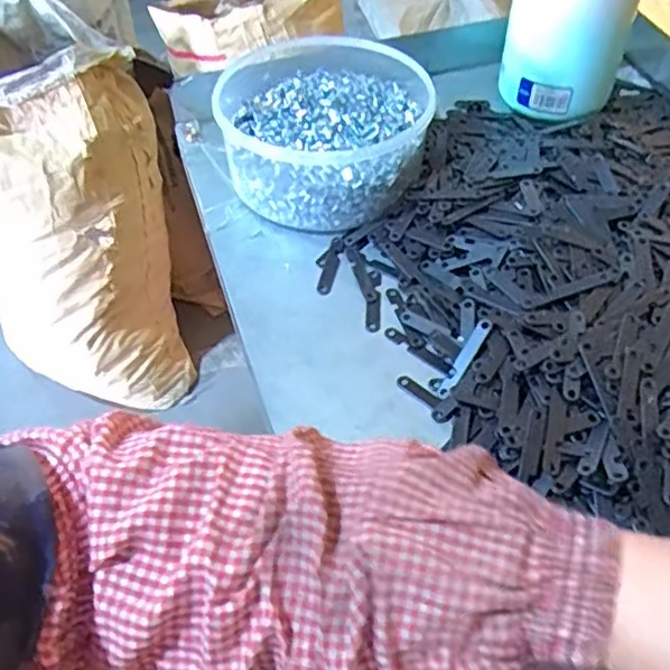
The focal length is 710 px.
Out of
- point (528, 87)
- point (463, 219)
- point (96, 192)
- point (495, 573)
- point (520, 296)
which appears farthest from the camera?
point (96, 192)

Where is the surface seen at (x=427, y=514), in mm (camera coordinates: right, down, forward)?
(33, 65, 257)

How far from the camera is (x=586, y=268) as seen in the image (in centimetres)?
42.2

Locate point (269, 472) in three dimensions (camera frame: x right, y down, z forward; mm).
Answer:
(-27, 56, 289)

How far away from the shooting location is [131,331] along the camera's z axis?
1.338 m

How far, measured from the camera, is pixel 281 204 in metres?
0.483

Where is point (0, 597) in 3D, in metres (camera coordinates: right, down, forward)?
(-0.116, 0.091, 0.246)

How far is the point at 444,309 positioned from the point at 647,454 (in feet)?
0.471

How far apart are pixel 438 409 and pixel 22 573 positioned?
0.727 ft

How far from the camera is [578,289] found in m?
0.413

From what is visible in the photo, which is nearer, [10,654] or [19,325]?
[10,654]

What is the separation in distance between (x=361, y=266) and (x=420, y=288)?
0.045 meters

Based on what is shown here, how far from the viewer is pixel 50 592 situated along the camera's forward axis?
0.862ft

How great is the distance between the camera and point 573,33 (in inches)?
20.58

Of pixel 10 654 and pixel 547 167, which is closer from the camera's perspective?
pixel 10 654

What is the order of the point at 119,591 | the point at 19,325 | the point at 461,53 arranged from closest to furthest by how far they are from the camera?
the point at 119,591 < the point at 461,53 < the point at 19,325

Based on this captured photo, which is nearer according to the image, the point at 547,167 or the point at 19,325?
the point at 547,167

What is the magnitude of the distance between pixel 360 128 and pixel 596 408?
0.823 feet

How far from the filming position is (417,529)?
0.257 m

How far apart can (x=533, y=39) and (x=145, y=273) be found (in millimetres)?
912

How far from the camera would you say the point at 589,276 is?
1.371 feet

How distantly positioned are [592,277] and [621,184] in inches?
3.79

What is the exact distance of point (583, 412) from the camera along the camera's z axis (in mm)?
367
